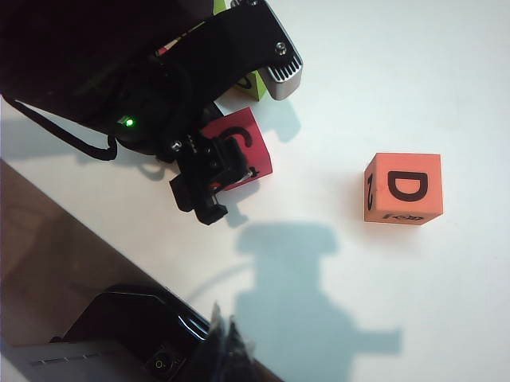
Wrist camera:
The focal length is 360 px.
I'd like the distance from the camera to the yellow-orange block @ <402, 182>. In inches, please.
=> Around 11.6 inches.
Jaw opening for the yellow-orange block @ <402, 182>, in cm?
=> Around 6.3 centimeters.
